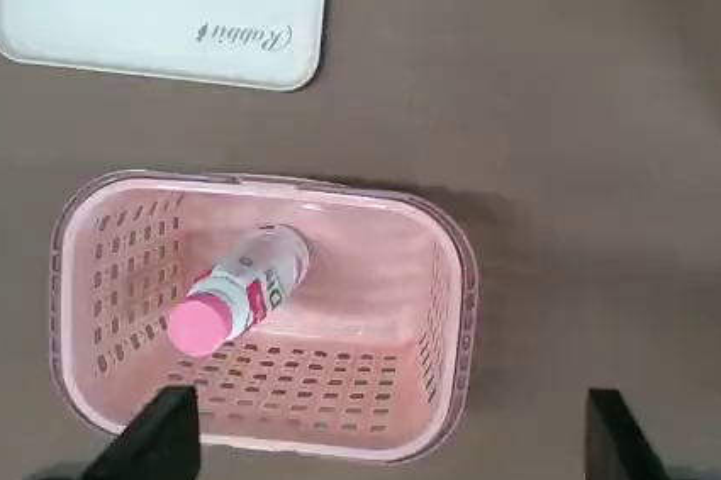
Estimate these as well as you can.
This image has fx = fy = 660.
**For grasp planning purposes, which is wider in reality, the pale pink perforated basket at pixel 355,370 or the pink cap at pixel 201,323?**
The pale pink perforated basket.

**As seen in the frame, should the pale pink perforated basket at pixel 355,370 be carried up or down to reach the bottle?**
Up.

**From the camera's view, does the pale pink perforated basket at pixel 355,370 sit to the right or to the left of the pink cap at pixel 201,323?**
Right.

